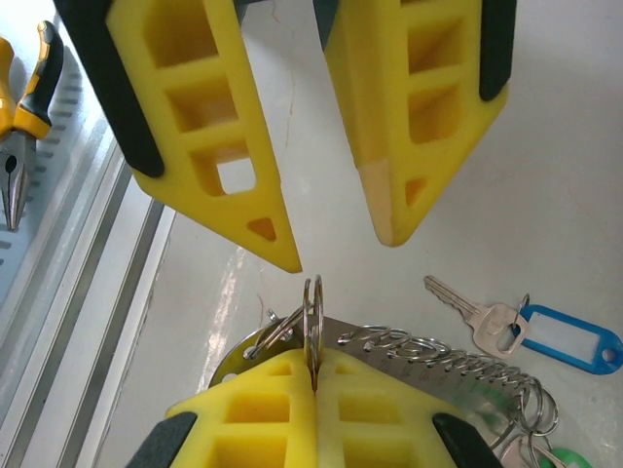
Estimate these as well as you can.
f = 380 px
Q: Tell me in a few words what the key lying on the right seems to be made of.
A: Silvery metal
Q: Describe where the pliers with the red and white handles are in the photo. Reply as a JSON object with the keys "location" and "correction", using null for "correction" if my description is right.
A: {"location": "at the upper left edge", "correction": "the pliers' handles are yellow-orange and black, not red and white"}
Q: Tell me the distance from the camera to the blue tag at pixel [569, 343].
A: about 18 centimetres
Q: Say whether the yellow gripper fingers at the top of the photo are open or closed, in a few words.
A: Open, with a gap between
